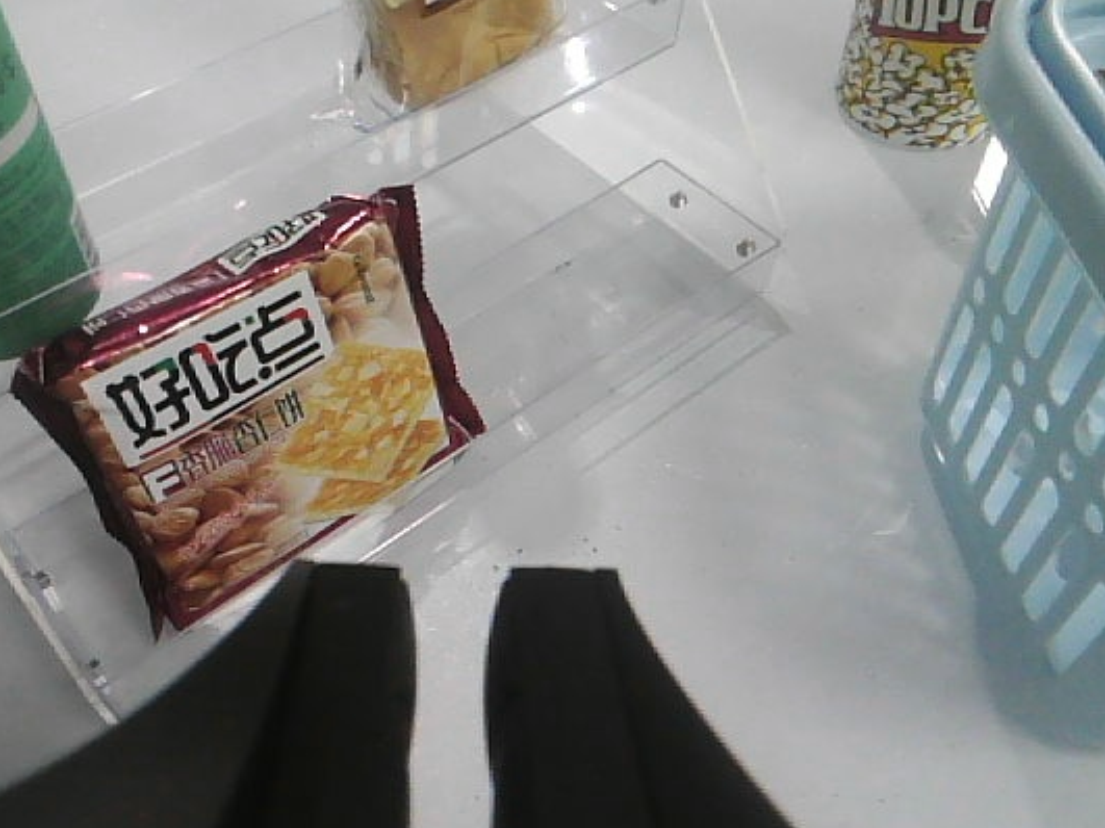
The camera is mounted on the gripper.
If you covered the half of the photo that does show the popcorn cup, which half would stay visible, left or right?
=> left
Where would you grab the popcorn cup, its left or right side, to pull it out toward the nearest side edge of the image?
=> right
